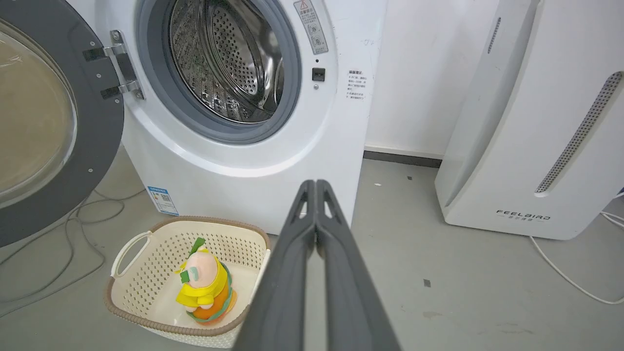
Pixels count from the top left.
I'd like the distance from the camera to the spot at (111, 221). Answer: 77.2cm
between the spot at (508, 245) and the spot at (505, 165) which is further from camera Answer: the spot at (508, 245)
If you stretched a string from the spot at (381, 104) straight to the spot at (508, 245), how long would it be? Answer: 61.2cm
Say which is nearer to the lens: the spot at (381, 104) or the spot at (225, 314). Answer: the spot at (225, 314)
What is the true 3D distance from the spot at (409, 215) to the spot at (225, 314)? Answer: 61.5cm
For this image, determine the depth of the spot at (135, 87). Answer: 51.6cm
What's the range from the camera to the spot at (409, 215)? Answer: 80.3cm
